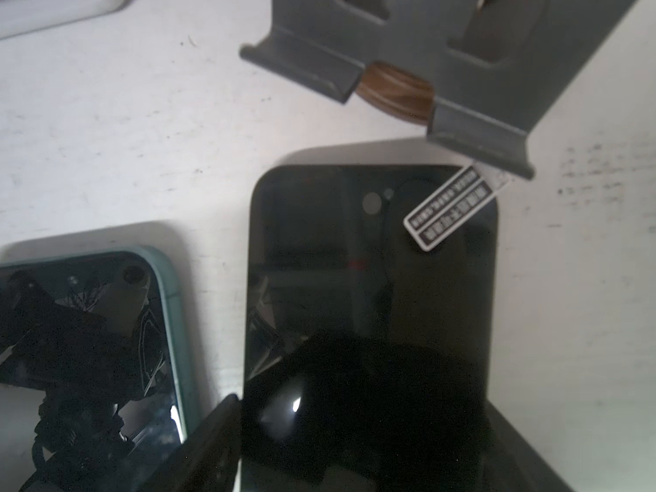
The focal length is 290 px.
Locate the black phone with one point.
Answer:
(345, 254)

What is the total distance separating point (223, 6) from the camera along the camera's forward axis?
0.318ft

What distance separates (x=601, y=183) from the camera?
0.278 ft

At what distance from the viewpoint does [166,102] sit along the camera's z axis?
10.1 centimetres

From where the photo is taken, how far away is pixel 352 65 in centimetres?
6.6

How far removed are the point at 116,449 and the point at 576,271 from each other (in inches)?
6.14

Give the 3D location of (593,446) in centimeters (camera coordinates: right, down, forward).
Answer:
(8.7, 6.2, 8.9)

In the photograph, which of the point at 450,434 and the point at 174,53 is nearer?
the point at 450,434

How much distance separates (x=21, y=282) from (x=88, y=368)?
1.26 inches

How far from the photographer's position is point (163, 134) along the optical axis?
102 millimetres

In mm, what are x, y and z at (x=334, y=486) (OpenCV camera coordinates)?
(2, 64, 85)

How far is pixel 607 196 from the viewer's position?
3.33 inches

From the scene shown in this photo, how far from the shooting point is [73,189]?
107mm

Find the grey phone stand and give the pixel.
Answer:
(418, 37)

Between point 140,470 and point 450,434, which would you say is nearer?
point 450,434

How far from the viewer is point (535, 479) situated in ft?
0.190

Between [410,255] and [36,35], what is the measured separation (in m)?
0.139

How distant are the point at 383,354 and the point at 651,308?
0.089 m
